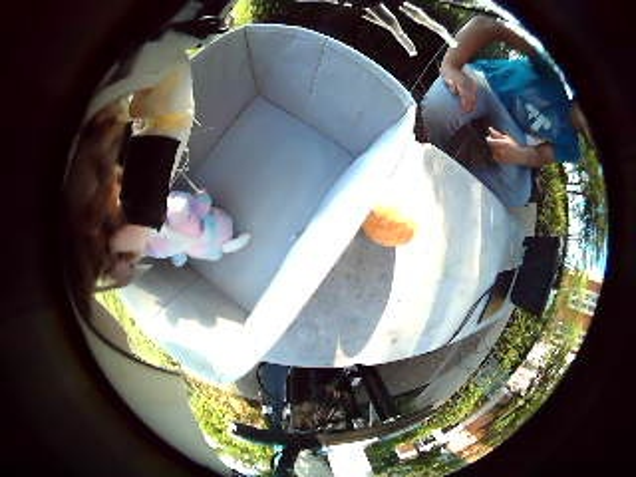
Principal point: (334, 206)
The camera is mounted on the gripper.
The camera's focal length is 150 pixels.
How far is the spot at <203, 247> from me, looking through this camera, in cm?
Depth: 15.7 centimetres.

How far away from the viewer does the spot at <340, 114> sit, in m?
0.166 metres, roughly.

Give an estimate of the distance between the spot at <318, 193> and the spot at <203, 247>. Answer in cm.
Roughly 18.4 centimetres.

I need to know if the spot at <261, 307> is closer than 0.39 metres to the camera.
Yes.

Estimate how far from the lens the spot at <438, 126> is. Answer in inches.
It's roughly 15.2 inches from the lens.

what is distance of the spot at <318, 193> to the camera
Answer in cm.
Roughly 23.3 centimetres from the viewpoint.

